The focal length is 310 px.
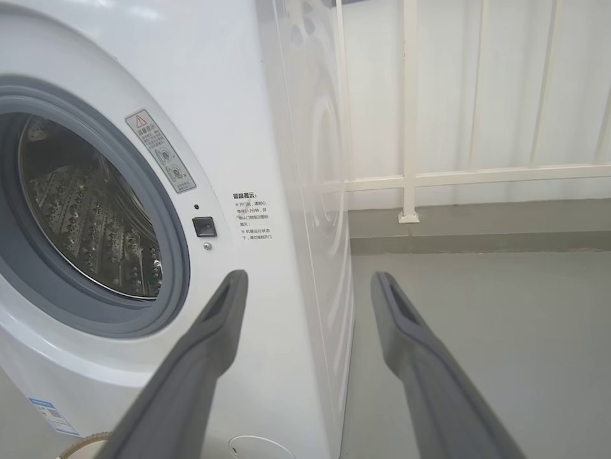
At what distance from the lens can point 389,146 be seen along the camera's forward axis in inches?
46.77

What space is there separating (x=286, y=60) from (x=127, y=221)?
64.2cm

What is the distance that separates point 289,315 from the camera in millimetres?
325

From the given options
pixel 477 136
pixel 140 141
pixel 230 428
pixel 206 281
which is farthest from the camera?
pixel 477 136

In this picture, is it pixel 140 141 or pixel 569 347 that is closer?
pixel 140 141

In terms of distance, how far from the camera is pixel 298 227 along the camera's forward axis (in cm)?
30.3

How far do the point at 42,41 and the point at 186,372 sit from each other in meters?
0.354

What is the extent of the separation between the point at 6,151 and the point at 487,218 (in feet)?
4.240

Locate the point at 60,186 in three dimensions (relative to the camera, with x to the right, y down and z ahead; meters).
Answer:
(-0.487, -0.086, 0.607)

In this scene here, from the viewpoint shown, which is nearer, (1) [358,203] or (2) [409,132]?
(2) [409,132]

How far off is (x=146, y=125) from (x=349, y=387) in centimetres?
61.5

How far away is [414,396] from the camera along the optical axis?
69 mm

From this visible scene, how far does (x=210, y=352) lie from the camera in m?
0.076

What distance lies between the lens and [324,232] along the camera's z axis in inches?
16.86

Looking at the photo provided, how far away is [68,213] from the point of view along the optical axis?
0.634m

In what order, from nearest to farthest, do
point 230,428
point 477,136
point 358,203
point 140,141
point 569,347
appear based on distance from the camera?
point 140,141
point 230,428
point 569,347
point 477,136
point 358,203

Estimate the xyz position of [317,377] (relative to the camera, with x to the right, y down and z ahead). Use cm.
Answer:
(1.4, 17.9, 36.7)

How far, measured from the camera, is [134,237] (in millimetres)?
737

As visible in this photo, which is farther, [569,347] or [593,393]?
[569,347]

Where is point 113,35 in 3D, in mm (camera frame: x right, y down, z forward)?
(-150, -151, 246)

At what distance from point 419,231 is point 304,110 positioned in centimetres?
90.6

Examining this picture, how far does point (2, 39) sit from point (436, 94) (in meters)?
1.122

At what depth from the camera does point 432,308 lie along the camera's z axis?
0.846 metres
